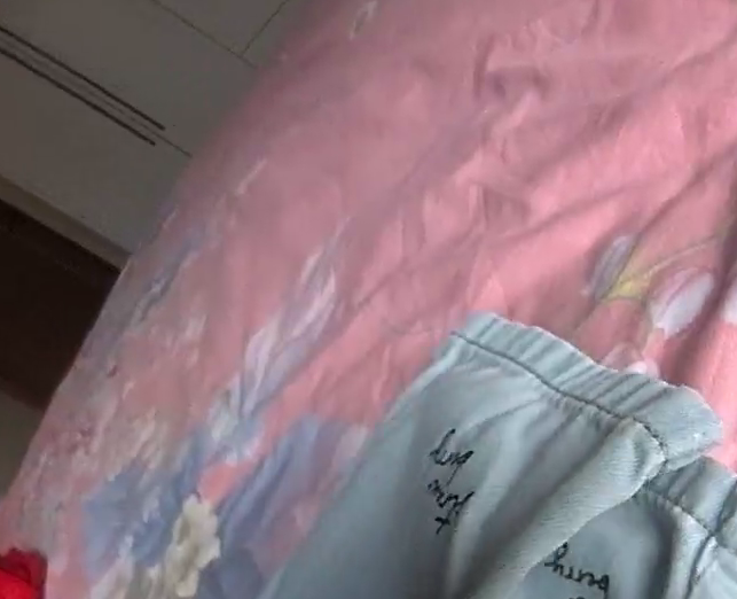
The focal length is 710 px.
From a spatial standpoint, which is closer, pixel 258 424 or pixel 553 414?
pixel 553 414

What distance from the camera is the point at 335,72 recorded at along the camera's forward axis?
707mm

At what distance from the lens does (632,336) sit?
21.0 cm

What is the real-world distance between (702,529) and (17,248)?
142.00 inches

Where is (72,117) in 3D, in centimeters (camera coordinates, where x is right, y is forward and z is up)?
(-105.3, 232.7, 68.8)

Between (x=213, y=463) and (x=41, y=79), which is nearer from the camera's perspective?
(x=213, y=463)

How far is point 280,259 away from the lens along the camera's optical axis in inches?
21.01

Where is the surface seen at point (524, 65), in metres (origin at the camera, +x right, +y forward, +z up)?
(0.084, 0.381, 0.136)

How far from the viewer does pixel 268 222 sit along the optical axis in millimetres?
604

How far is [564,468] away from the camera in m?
0.140

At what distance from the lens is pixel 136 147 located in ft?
7.935

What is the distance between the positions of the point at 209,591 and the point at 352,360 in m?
0.151

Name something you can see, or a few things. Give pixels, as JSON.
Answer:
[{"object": "light-blue pants", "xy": [530, 586]}]

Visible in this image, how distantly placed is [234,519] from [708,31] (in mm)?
349

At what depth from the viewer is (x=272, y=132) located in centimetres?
82.2

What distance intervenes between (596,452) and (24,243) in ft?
11.710

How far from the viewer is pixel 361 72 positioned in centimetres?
61.6

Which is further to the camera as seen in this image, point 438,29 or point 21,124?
point 21,124
